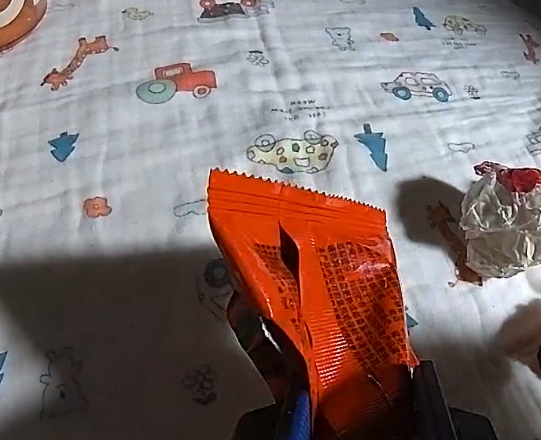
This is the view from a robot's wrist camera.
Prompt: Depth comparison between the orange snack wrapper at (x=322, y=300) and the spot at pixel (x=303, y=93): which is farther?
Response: I think the spot at pixel (x=303, y=93).

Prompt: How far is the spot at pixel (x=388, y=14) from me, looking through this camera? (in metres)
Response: About 0.346 metres.

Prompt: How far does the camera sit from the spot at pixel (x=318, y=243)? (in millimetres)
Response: About 127 millimetres from the camera.

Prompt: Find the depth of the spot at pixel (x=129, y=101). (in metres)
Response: I'd estimate 0.244 metres.

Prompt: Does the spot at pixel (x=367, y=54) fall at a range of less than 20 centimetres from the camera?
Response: No

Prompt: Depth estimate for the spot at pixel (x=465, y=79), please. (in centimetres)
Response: It's roughly 31.8 centimetres from the lens.

